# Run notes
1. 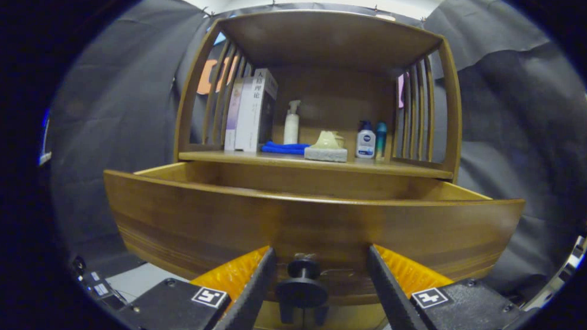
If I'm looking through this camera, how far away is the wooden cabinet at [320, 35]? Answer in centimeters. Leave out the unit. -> 40.6
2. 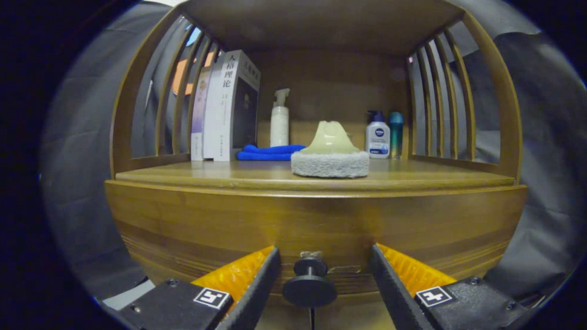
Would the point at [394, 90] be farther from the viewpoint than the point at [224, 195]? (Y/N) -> Y
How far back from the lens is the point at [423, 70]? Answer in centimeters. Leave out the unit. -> 33.3
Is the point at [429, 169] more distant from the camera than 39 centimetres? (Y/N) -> N
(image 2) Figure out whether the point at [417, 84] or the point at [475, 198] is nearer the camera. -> point at [475, 198]
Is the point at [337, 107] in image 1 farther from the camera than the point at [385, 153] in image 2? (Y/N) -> Y
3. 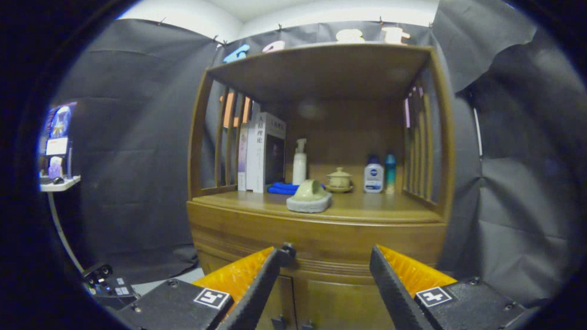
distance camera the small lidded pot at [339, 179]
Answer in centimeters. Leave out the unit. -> 57.2
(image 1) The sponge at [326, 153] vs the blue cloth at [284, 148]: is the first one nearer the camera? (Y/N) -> Y
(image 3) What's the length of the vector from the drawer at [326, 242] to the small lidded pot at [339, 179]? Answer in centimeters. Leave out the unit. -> 31.1
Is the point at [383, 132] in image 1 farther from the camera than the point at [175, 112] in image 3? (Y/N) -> N
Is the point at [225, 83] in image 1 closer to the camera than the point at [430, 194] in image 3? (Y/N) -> N
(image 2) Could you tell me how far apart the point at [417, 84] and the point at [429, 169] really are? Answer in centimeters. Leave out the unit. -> 35.8
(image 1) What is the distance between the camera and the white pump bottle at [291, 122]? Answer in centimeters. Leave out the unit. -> 60.6
